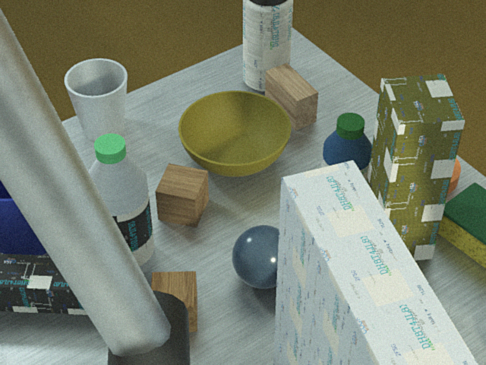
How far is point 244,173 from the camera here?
3.309ft

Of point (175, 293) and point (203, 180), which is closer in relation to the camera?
point (175, 293)

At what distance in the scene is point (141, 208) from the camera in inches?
34.60

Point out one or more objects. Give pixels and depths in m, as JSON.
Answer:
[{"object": "ball", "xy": [257, 256], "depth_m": 0.883}, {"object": "cup", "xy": [101, 107], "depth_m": 1.040}]

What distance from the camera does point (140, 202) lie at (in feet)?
2.863

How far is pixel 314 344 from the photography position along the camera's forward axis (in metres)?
0.661

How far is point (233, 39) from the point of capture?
263.2 centimetres

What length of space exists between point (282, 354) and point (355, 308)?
0.756ft

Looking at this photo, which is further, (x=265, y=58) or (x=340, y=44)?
(x=340, y=44)

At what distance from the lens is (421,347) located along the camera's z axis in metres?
0.536

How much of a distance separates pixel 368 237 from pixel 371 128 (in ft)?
1.721

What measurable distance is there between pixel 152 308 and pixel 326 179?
0.553 ft

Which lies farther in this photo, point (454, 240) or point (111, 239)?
point (454, 240)

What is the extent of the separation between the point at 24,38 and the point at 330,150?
6.215 ft

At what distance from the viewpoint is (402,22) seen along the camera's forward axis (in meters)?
2.692

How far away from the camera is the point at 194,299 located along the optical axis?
863 mm

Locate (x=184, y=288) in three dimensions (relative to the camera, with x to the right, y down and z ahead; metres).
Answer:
(-0.059, 0.106, 0.872)

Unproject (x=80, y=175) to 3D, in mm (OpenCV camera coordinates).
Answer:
(-106, -5, 567)
